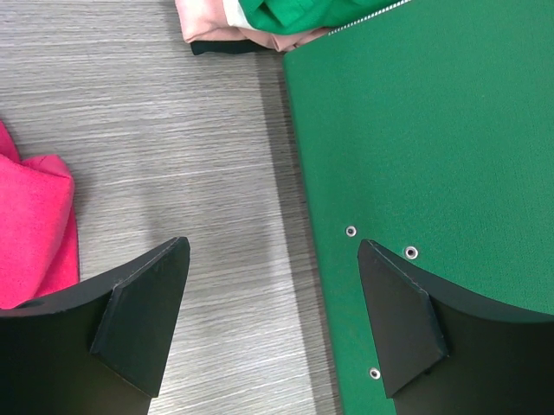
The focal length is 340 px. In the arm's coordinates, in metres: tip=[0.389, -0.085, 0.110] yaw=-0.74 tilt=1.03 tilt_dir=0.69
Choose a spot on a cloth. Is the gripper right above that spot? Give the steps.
Cloth: at (39, 263)
Spot straight below the gripper: (243, 250)
Gap right in the picture ≈ -0.117 m
Gap up in the picture ≈ -0.008 m
Picture right, in the arm's axes = (cos(yaw), sin(yaw)) = (cos(-0.74), sin(-0.74)) = (0.738, -0.674)
Picture up, in the arm's axes = (-sin(yaw), cos(yaw)) = (0.674, 0.738)
Move = gap right × picture right + gap up × picture up = -0.117 × (0.738, -0.674) + (-0.008) × (0.674, 0.738) = (-0.092, 0.073) m
New position = tip + move = (0.389, -0.085) + (-0.092, 0.073) = (0.297, -0.012) m
Distance to move = √((-0.092)² + 0.073²) = 0.117 m
Lined up (within 0.02 m)? 0.117 ≥ 0.02, so no
